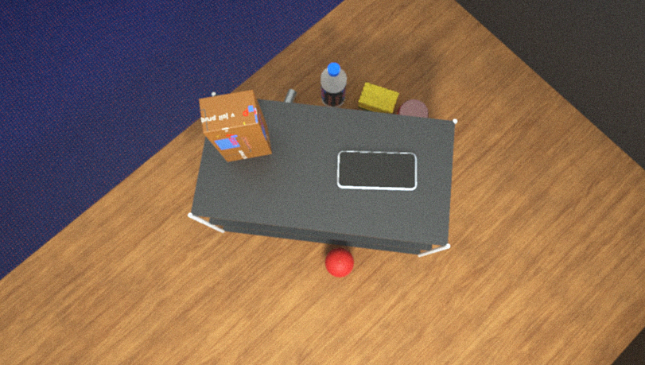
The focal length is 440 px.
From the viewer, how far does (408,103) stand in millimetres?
1076

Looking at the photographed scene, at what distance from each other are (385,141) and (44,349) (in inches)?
37.51

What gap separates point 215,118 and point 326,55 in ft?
1.978

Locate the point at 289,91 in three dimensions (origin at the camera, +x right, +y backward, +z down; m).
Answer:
(-0.090, -1.181, -0.244)

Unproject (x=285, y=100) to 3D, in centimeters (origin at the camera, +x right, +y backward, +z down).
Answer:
(-10.0, -117.6, -22.0)

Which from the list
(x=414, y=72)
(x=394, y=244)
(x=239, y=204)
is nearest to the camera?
(x=239, y=204)

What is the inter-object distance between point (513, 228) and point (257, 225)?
2.124 ft

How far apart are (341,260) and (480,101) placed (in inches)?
22.95

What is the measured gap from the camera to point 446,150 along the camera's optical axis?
0.881 metres

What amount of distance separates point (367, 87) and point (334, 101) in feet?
0.323

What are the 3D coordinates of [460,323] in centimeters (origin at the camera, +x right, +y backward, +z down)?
(33.7, -106.4, 34.3)

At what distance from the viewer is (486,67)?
121.6cm

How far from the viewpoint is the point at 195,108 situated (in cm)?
208.8

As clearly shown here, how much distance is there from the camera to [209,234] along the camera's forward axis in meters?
1.123

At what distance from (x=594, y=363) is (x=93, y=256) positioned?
1.255 metres

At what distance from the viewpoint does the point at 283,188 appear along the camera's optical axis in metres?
0.869

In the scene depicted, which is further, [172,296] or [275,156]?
[172,296]

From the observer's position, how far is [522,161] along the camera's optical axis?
1.153 meters

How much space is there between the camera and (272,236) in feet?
3.653

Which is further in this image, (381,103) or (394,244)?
(381,103)

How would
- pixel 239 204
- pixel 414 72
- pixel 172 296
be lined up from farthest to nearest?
pixel 414 72
pixel 172 296
pixel 239 204

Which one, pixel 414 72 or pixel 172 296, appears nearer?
pixel 172 296

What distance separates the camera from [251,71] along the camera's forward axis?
83.71 inches
